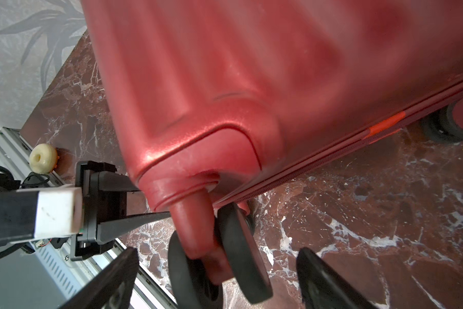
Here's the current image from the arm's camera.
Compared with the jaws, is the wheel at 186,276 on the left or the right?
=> left
